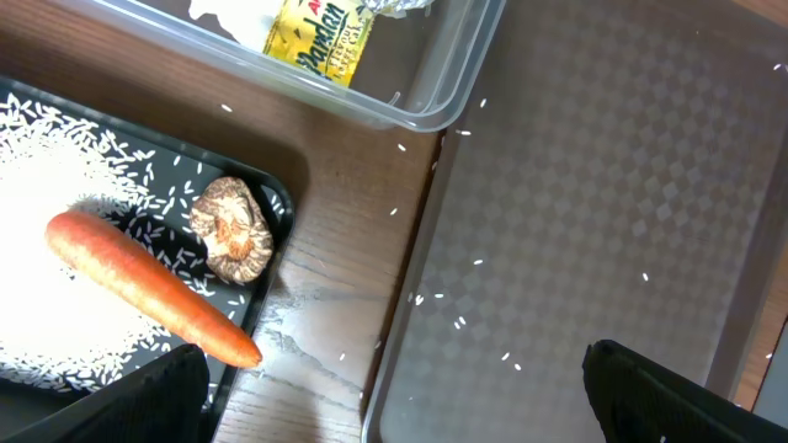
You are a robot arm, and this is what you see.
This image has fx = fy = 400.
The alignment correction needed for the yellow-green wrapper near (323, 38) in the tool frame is 4 centimetres left and 7 centimetres up.
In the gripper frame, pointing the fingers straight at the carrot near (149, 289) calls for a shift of 13 centimetres left and 5 centimetres down.
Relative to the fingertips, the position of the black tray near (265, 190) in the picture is higher.
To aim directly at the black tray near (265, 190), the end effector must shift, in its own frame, down.
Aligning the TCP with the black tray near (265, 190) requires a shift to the left.
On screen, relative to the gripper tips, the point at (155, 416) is lower.
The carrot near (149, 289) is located 17 centimetres from the end effector's fingertips.
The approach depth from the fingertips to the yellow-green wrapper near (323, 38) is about 19 centimetres.
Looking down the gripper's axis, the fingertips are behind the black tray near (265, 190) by 17 centimetres.
